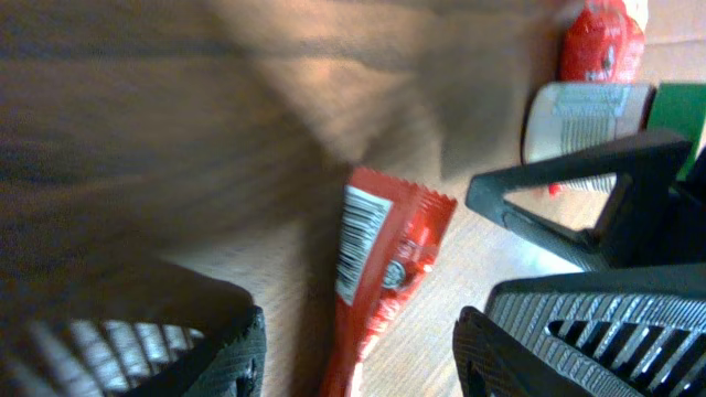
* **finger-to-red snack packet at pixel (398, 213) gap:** 33 millimeters
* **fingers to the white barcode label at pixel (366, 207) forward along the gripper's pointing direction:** 24 millimeters
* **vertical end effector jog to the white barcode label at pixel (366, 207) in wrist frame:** 23 millimeters up
